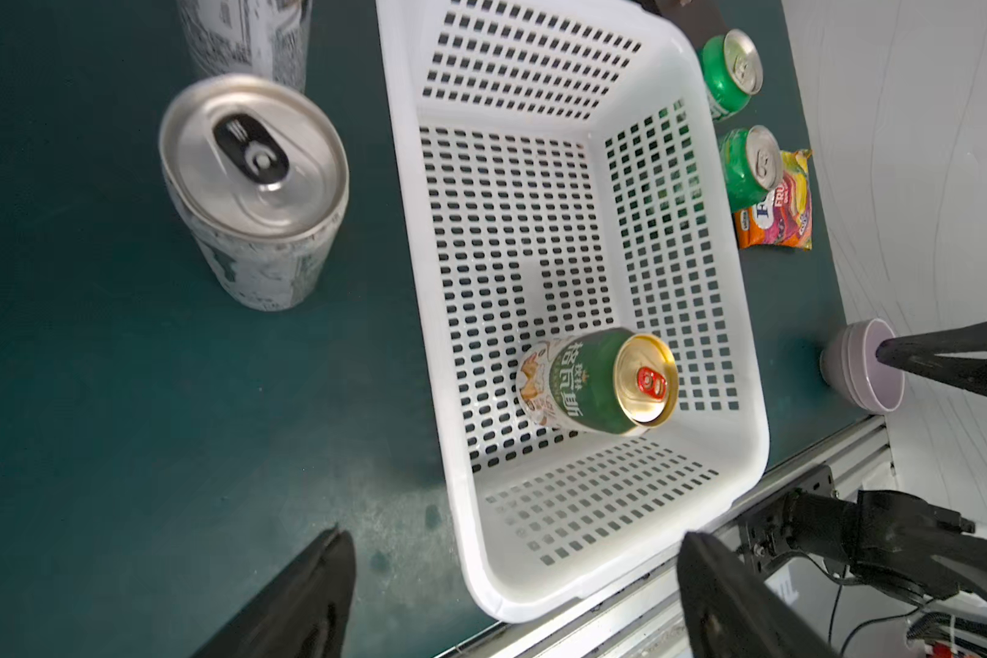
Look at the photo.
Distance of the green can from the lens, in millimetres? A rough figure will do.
339 mm.
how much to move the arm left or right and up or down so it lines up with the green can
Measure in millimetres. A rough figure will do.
176 mm to the right, 108 mm up.
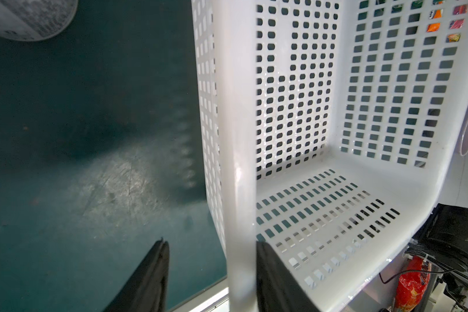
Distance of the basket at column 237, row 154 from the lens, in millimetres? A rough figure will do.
61 mm.
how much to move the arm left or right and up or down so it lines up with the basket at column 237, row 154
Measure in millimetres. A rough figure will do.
8 mm to the right, 57 mm up.
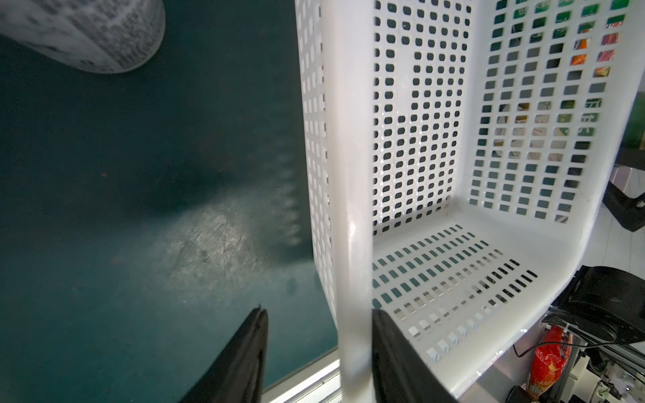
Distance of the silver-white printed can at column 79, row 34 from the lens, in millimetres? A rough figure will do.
69 mm.
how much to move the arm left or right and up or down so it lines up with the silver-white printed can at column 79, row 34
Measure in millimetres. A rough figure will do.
74 mm to the left, 98 mm up.
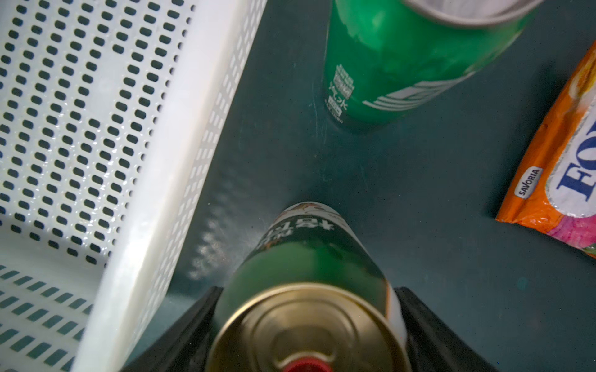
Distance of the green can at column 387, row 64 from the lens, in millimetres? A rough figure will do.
73 mm.
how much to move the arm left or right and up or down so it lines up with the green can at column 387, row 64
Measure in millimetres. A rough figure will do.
29 mm to the right, 90 mm up.
